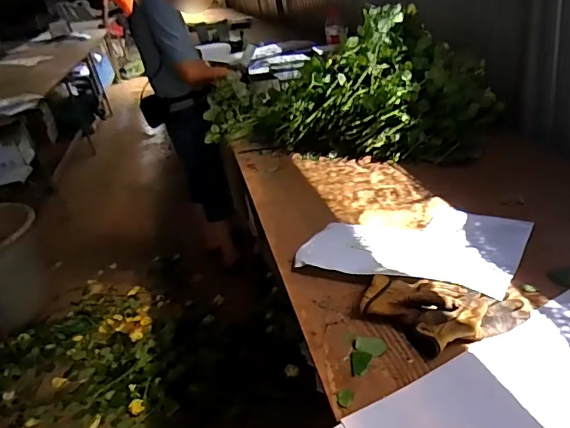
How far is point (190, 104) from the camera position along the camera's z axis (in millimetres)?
2186

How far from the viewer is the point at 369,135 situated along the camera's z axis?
146.5 centimetres

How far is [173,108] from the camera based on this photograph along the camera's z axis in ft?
7.174

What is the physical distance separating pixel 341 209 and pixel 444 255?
33.7cm

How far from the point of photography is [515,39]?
1577 millimetres

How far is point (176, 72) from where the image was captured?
2.079m

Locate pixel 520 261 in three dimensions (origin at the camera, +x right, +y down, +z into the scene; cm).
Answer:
(47.5, 9.5, 87.7)

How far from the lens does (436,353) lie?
2.253 feet

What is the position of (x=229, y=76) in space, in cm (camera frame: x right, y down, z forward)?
(-19.5, -53.8, 201.9)

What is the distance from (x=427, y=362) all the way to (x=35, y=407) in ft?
6.056

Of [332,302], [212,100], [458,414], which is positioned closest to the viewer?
[458,414]

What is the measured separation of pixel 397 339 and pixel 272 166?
890 mm

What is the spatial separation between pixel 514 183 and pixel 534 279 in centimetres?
42.4

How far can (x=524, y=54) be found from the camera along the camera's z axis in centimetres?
153.5

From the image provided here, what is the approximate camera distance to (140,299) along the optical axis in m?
2.479

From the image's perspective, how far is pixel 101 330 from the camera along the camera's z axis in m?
2.296

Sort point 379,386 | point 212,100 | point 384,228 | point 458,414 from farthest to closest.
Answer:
point 212,100, point 384,228, point 379,386, point 458,414

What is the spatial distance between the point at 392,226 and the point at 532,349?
1.549 ft

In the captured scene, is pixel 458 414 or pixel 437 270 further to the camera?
pixel 437 270

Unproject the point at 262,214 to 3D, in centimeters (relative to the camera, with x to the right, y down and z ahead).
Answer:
(-4.2, 0.6, 124.2)

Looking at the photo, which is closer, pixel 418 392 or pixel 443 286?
pixel 418 392

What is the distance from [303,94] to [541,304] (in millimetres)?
1144

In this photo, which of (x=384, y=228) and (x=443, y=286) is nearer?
(x=443, y=286)
